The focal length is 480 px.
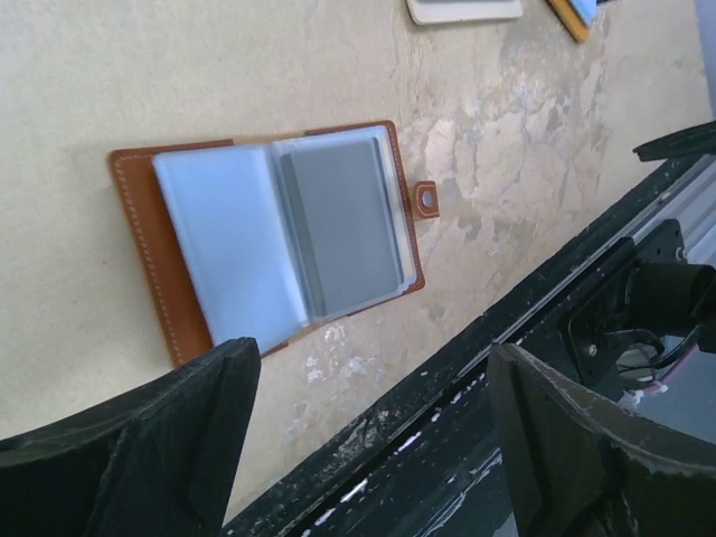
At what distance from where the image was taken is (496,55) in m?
0.329

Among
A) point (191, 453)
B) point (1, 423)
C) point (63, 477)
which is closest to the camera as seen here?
point (63, 477)

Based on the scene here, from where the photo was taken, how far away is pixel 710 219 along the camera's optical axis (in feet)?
1.648

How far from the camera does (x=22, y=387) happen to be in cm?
20.3

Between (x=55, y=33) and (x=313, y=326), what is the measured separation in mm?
172

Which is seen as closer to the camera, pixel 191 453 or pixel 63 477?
pixel 63 477

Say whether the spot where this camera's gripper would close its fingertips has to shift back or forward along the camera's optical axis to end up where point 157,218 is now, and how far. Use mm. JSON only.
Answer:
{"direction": "forward", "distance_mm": 51}

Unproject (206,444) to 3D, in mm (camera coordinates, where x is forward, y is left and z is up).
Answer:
(110, 34, -39)

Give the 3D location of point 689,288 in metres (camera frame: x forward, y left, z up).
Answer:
(0.351, -0.258, -0.015)

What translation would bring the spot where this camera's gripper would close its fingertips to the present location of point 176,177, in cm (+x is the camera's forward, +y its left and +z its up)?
(5.2, 7.8, 6.2)

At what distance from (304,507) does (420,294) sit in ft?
0.462

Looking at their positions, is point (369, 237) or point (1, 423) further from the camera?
point (369, 237)

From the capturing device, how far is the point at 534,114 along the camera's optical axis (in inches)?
13.89

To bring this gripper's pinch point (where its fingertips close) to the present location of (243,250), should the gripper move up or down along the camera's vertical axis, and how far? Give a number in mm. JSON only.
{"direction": "up", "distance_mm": 34}

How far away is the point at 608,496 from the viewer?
6.6cm

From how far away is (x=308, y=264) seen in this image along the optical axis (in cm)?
25.1

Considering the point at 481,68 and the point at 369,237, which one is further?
the point at 481,68

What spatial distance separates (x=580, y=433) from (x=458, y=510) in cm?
28.3

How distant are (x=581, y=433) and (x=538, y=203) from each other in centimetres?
31.3

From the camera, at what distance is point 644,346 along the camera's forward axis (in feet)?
1.327

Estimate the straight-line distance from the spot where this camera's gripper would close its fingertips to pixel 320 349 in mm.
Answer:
127

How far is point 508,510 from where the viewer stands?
13.65 inches

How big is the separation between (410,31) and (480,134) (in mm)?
82

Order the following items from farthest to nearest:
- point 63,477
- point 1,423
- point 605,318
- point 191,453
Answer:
point 605,318, point 1,423, point 191,453, point 63,477

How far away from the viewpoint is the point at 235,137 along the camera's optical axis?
0.793ft

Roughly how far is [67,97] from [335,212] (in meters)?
0.124

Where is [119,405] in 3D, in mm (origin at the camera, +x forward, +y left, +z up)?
(93, 45, -26)
